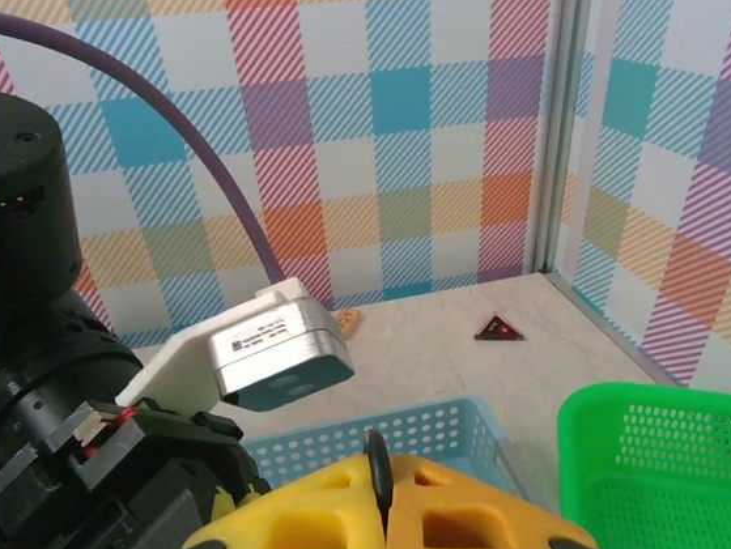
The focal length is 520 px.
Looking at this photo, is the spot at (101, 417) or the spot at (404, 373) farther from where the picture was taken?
the spot at (404, 373)
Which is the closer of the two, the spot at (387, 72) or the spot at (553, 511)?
the spot at (553, 511)
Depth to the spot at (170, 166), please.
roughly 70.6 centimeters
